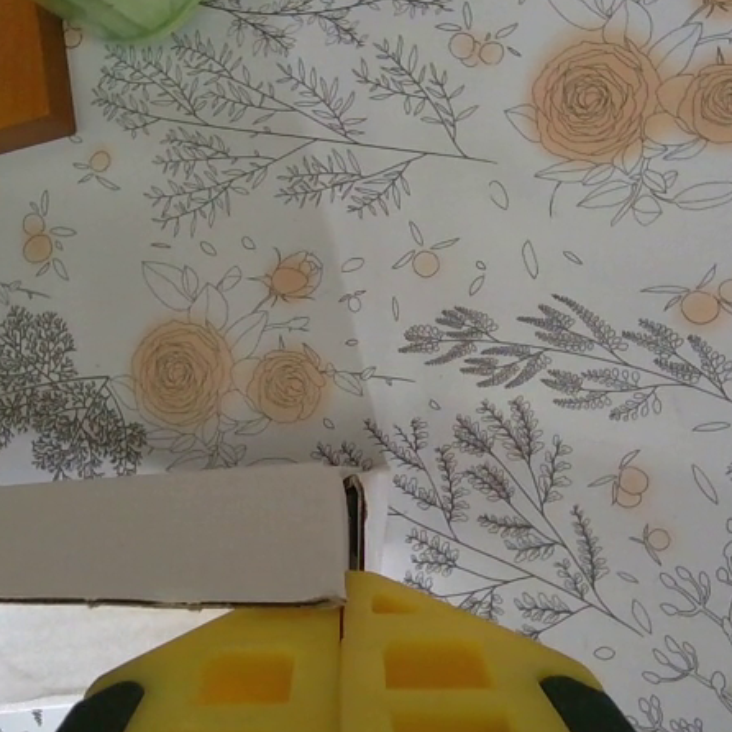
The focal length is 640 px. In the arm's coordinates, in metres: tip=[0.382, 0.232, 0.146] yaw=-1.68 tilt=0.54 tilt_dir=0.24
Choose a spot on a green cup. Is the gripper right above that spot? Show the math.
Green cup: at (127, 5)
Where the gripper would land: (410, 491)
Offset right in the image ≈ -0.089 m
Offset up in the image ≈ 0.166 m
Image right, in the arm's axes = (cos(yaw), sin(yaw)) = (cos(-1.68), sin(-1.68)) = (-0.109, -0.994)
Image up, in the arm's axes = (-sin(yaw), cos(yaw)) = (0.994, -0.109)
Move = offset right · image right + offset up · image up = -0.089 · (-0.109, -0.994) + 0.166 · (0.994, -0.109) = (0.175, 0.070) m
Target = tip + move = (0.382, 0.232) + (0.175, 0.070) = (0.557, 0.302) m
Length of the move = √(0.175² + 0.070²) = 0.188 m
Lined up (within 0.02 m)? 0.188 ≥ 0.02, so no
